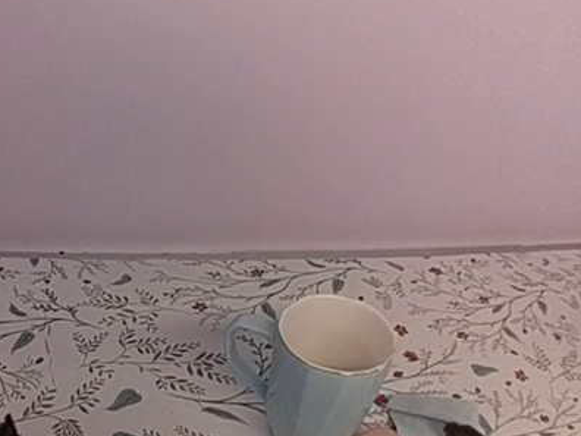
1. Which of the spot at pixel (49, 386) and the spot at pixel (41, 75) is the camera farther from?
the spot at pixel (41, 75)
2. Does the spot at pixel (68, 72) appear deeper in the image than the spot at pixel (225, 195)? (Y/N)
N
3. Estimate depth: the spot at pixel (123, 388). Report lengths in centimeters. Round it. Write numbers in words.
thirty-nine centimetres
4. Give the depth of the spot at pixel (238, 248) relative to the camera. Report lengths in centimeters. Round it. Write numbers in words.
sixty-two centimetres
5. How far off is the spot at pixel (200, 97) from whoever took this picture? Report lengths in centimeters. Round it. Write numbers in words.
fifty-two centimetres
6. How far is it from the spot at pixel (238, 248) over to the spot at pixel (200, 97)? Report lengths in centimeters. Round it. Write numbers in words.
twenty centimetres
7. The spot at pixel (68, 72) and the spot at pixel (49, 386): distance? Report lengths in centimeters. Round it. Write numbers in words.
thirty-one centimetres
